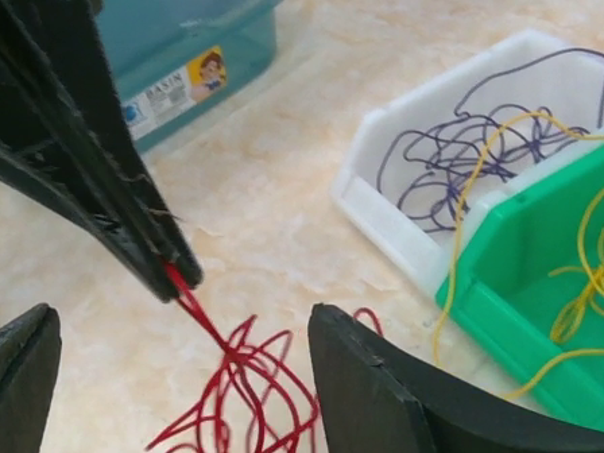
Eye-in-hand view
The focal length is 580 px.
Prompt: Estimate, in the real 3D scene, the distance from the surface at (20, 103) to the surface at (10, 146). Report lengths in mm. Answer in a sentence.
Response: The segment joining the surface at (20, 103) and the surface at (10, 146) has a length of 9 millimetres.

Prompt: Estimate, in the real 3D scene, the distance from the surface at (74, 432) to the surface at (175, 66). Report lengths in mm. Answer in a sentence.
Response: The segment joining the surface at (74, 432) and the surface at (175, 66) has a length of 335 millimetres.

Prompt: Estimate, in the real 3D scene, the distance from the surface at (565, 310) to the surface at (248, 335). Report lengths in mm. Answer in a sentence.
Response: The segment joining the surface at (565, 310) and the surface at (248, 335) has a length of 196 millimetres.

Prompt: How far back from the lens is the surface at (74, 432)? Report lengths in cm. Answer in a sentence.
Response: The range from the camera to the surface at (74, 432) is 37.8 centimetres.

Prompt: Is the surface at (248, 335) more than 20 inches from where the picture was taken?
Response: No

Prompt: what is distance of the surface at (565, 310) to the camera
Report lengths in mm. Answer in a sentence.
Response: The surface at (565, 310) lies at roughly 372 millimetres from the camera.

